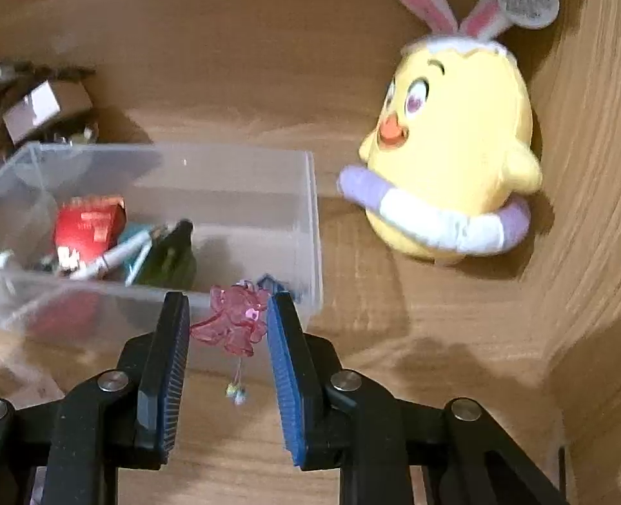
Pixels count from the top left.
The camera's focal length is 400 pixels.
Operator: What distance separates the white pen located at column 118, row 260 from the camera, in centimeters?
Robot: approx. 25.5 centimeters
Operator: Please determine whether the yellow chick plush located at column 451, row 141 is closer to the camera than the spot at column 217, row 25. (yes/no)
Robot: yes
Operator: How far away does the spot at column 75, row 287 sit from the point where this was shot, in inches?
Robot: approx. 7.1 inches
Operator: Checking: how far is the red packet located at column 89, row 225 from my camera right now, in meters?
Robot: approx. 0.283 meters
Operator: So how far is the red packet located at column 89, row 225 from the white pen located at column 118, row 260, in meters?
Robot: approx. 0.058 meters
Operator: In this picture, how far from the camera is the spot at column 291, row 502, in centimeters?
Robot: approx. 18.1 centimeters
